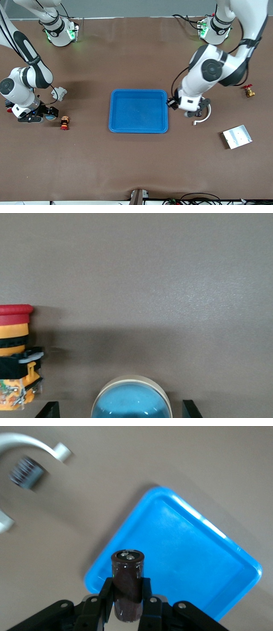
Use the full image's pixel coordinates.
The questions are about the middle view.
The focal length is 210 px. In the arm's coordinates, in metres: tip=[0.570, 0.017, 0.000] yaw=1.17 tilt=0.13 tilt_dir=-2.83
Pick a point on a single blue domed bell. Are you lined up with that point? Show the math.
Single blue domed bell: pixel (130, 416)
Going straight down, the gripper lands at: (120, 404)
Error right in the picture ≈ 0.010 m
Error up in the picture ≈ 0.001 m
Picture right, in the arm's axes = (cos(yaw), sin(yaw)) = (cos(1.17), sin(1.17)) = (0.390, 0.921)
Picture up, in the arm's axes = (-sin(yaw), cos(yaw)) = (-0.921, 0.390)
Move = error right × picture right + error up × picture up = 0.010 × (0.390, 0.921) + 0.001 × (-0.921, 0.390) = (0.003, 0.010) m
New position = tip + move = (0.570, 0.017) + (0.003, 0.010) = (0.573, 0.027) m
Distance to move = √(0.003² + 0.010²) = 0.010 m
Lined up (within 0.02 m)? 0.010 < 0.02, so yes
